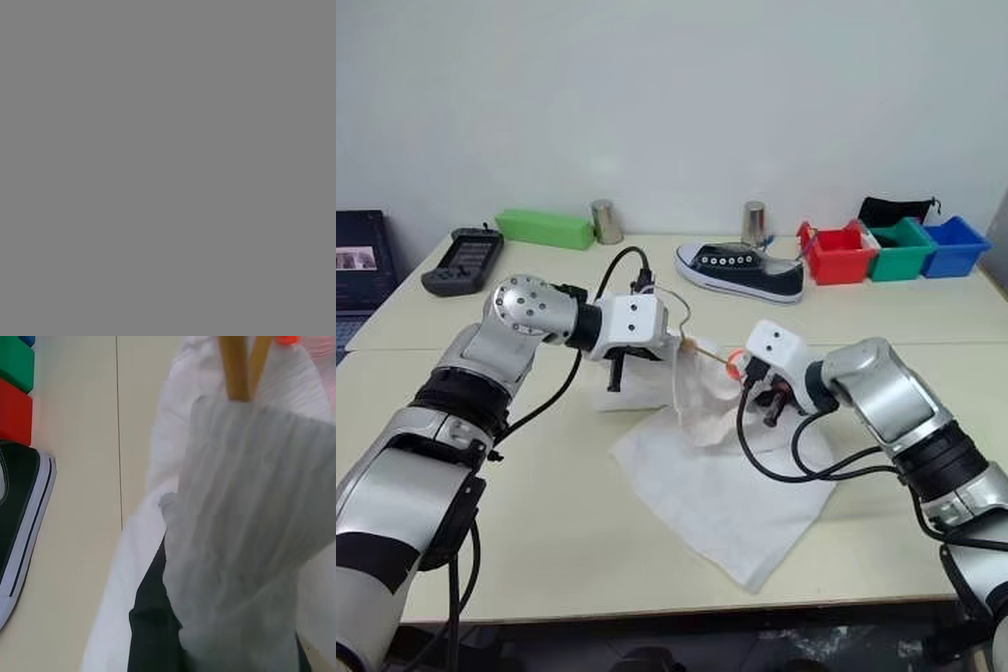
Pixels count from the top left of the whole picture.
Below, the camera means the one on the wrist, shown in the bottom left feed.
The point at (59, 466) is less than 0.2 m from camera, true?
No

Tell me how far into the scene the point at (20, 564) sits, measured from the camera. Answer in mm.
317 mm

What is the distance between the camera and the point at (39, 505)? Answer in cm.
34.0 cm

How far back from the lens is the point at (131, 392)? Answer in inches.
12.1 in

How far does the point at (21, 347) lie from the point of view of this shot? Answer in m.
0.506 m

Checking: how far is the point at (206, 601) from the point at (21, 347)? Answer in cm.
60.2 cm

